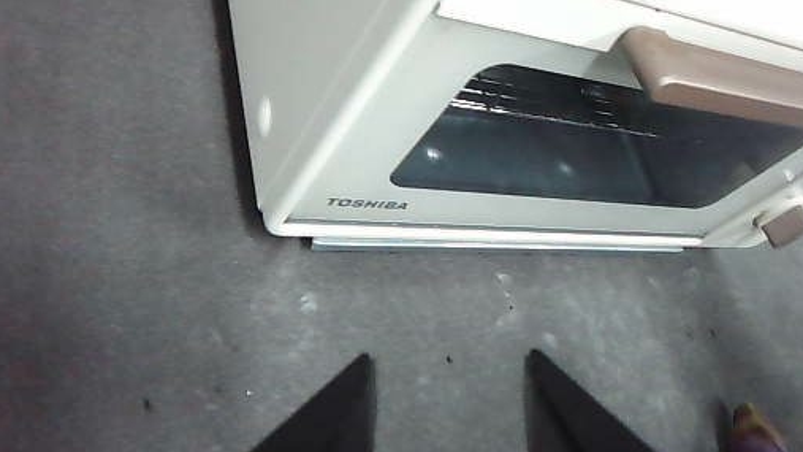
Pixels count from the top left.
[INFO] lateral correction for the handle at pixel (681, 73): right
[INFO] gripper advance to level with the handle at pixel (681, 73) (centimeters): 14.4
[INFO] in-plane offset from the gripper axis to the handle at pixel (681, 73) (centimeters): right: 7.8, then up: 2.5
